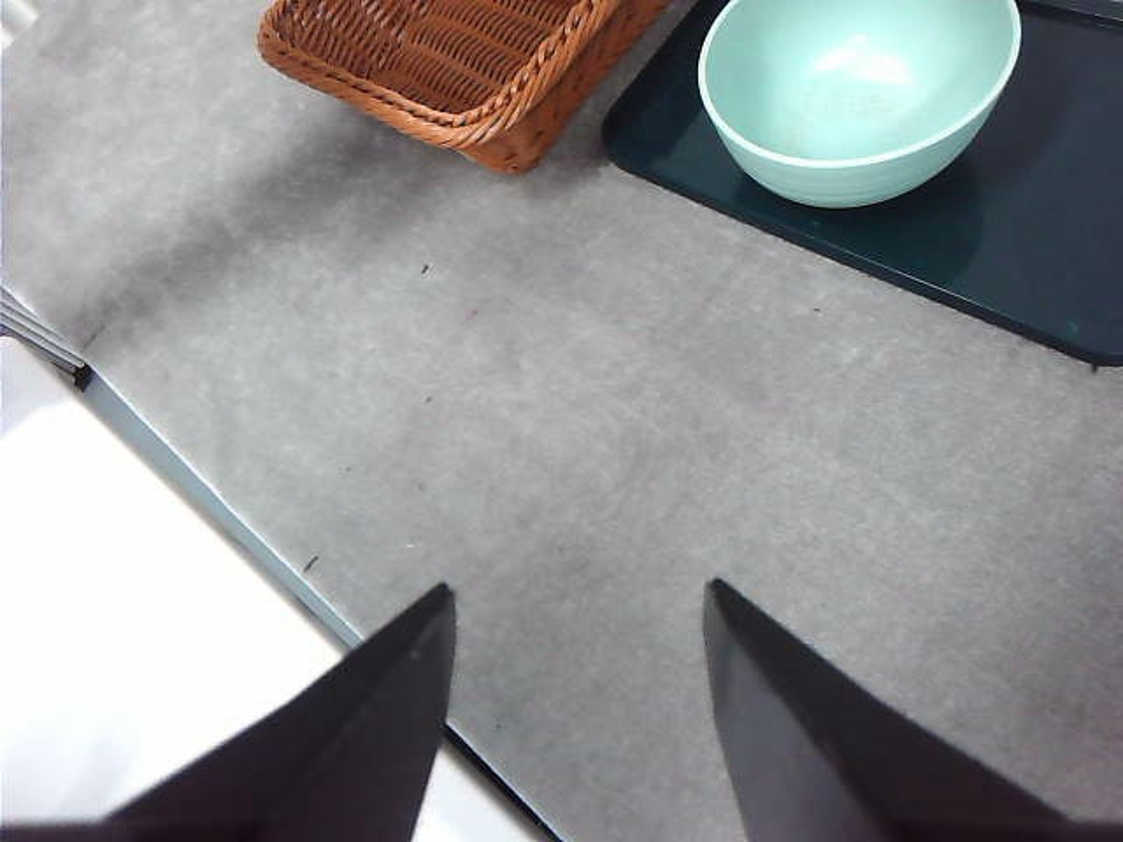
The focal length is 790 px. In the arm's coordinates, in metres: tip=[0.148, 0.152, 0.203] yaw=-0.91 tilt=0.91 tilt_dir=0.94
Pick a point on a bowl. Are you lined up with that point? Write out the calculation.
Bowl: at (857, 97)
Where the gripper would land if lowered straight down: (749, 741)
Offset right in the image ≈ 0.077 m
Offset up in the image ≈ 0.276 m
Image right, in the arm's axes = (cos(yaw), sin(yaw)) = (cos(-0.91), sin(-0.91)) = (0.614, -0.790)
Image up, in the arm's axes = (-sin(yaw), cos(yaw)) = (0.790, 0.614)
Move = offset right * image right + offset up * image up = 0.077 * (0.614, -0.790) + 0.276 * (0.790, 0.614) = (0.265, 0.109) m
Goal = tip + move = (0.148, 0.152) + (0.265, 0.109) = (0.413, 0.261) m
Length of the move = sqrt(0.265^2 + 0.109^2) = 0.287 m
Lined up (within 0.02 m)? 0.287 >= 0.02, so no
